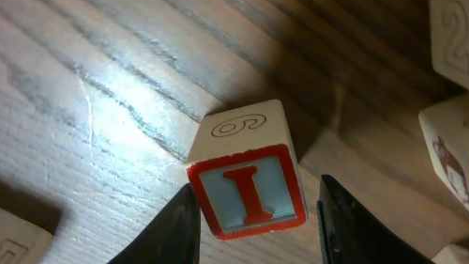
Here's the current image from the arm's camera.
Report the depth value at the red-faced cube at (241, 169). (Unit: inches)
3.3
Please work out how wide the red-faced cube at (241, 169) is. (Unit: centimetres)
3.0
